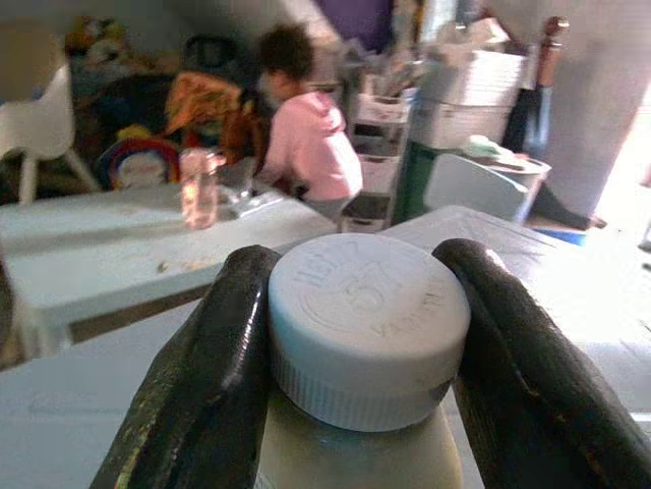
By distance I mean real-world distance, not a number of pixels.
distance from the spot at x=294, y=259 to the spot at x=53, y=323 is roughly 76.8 cm
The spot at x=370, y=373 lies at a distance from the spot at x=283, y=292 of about 2.0 cm.
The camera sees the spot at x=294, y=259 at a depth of 8.3 cm.
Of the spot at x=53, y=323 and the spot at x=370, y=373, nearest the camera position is the spot at x=370, y=373.
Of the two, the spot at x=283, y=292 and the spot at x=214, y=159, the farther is the spot at x=214, y=159.
